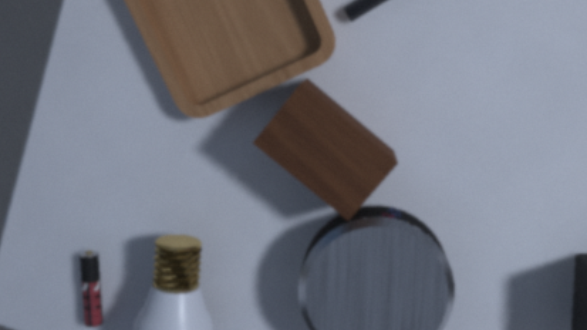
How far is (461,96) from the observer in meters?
0.37

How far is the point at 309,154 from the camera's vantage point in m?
0.34

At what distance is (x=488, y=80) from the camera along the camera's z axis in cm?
36.4

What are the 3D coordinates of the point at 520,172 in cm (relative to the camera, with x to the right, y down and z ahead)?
(12.9, 0.4, 37.1)

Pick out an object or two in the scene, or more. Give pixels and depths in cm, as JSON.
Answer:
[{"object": "tray", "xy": [219, 9], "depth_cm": 36.7}, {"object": "can", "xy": [375, 286], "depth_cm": 35.5}, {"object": "block", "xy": [327, 150], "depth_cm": 33.7}, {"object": "bulb", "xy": [174, 307], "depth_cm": 36.6}, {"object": "battery", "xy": [91, 289], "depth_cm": 39.7}]

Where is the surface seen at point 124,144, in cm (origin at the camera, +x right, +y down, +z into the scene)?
(-9.6, -1.2, 38.9)

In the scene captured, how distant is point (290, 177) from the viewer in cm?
38.4

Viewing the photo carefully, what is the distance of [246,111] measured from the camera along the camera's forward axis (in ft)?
1.24

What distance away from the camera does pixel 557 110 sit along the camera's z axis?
36.3 cm

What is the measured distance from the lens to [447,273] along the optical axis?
35.1cm

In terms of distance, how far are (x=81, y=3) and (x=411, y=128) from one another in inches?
7.62

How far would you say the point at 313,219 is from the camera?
0.39 meters

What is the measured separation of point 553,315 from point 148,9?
11.39 inches
